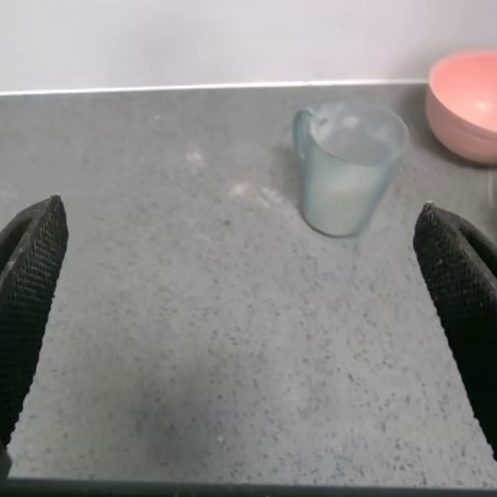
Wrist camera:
- Determine whether the cup is narrower than 20 cm.
- Yep
- What's the z-distance of the cup from the camera?
- 38.8 cm
- How long is the cup, measured along its longest visible side?
- 12.7 cm
